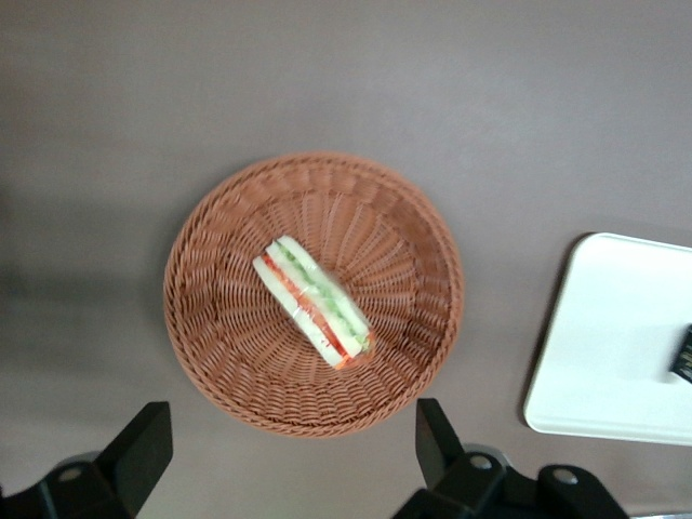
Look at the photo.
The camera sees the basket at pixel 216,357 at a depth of 43.7 cm.
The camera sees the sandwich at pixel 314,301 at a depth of 37.6 cm.
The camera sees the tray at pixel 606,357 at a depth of 53.4 cm.
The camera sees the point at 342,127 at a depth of 42.4 cm.
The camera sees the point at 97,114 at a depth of 39.3 cm.
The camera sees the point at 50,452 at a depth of 47.4 cm.
